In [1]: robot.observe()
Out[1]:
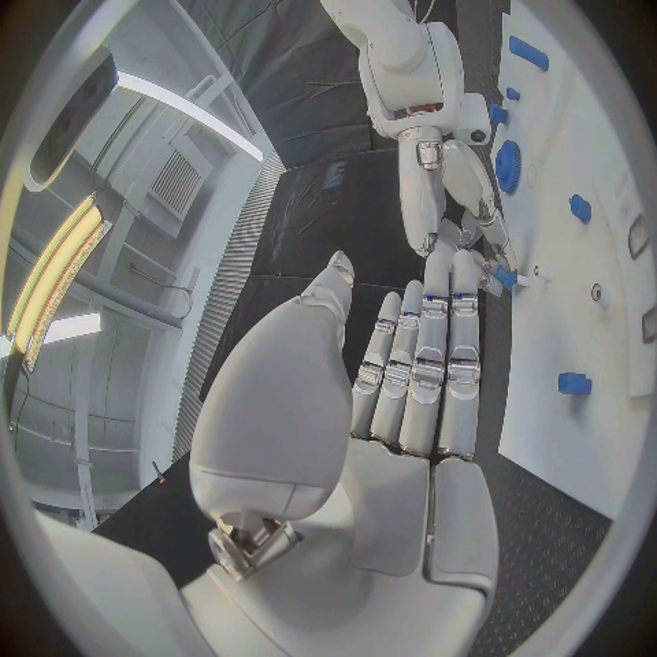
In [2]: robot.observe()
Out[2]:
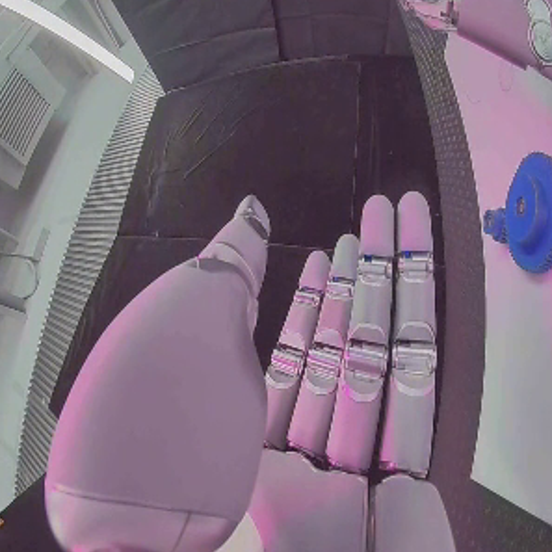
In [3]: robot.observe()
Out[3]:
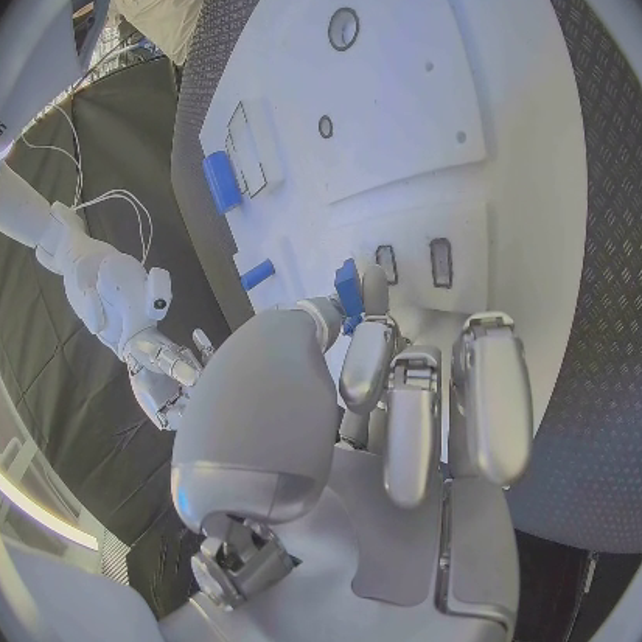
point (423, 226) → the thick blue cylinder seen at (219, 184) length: 23 cm
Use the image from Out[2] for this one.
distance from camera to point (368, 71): 94 cm
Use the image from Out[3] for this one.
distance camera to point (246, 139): 16 cm
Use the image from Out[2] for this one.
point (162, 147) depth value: 105 cm
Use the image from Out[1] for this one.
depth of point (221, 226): 136 cm
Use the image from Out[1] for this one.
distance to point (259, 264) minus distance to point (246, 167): -43 cm
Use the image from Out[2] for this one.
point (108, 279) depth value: 91 cm
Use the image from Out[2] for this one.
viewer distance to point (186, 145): 101 cm
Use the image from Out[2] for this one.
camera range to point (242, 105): 101 cm
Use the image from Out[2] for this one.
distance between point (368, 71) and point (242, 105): 56 cm
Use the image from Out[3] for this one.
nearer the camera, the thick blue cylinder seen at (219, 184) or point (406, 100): point (406, 100)
